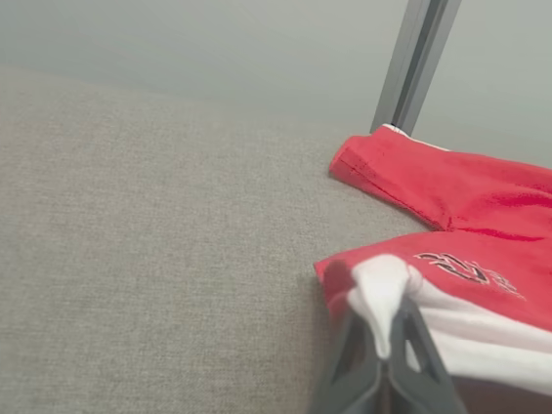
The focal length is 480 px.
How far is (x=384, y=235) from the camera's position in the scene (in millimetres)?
274

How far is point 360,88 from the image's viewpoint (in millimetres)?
713

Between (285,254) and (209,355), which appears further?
(285,254)

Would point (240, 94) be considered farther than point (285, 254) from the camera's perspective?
Yes

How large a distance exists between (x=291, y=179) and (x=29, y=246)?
0.146 m

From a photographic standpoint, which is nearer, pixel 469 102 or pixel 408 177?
pixel 408 177

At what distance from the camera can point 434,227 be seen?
0.295 metres

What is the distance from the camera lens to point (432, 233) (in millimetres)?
271

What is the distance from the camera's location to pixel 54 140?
1.019 feet

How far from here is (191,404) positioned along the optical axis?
0.562 ft

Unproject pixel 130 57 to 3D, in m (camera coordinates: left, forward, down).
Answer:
(0.175, 0.689, -0.185)

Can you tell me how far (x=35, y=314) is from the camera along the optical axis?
196mm

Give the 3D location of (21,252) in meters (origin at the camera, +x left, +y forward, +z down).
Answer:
(0.102, 0.223, 0.020)

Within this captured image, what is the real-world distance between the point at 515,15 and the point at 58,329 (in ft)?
2.295

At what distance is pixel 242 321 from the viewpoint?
204 mm

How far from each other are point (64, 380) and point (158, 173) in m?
0.143

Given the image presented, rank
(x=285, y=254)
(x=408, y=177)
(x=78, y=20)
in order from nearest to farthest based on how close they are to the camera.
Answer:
(x=285, y=254) < (x=408, y=177) < (x=78, y=20)

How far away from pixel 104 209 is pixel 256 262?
0.255 feet

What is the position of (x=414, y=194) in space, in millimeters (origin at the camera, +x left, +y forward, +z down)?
(-91, 313, -9)

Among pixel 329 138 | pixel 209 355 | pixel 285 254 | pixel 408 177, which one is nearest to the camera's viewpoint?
pixel 209 355

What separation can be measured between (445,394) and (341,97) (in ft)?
2.233

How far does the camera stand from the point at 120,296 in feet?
0.686

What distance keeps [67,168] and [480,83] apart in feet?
2.020
